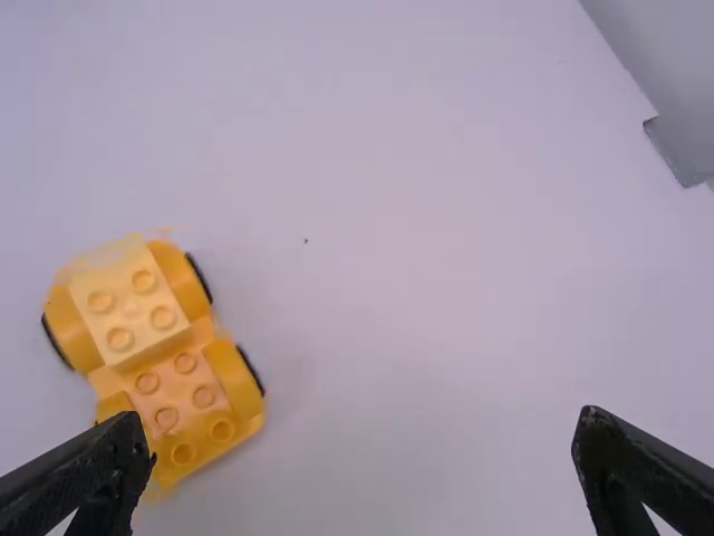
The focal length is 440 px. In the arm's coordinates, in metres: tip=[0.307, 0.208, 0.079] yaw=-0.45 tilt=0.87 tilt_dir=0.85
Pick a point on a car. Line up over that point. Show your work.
Car: at (129, 321)
Where the gripper would land: (286, 439)
Offset right in the picture ≈ -0.065 m
Offset up in the picture ≈ 0.041 m
Picture right, in the arm's axes = (cos(yaw), sin(yaw)) = (cos(-0.45), sin(-0.45)) = (0.900, -0.435)
Picture up, in the arm's axes = (-sin(yaw), cos(yaw)) = (0.435, 0.900)
Move = offset right * picture right + offset up * picture up = -0.065 * (0.900, -0.435) + 0.041 * (0.435, 0.900) = (-0.041, 0.065) m
Target = tip + move = (0.307, 0.208) + (-0.041, 0.065) = (0.266, 0.273) m
Length of the move = sqrt((-0.041)^2 + 0.065^2) = 0.077 m
Already lined up (within 0.02 m)? 0.077 >= 0.02, so no
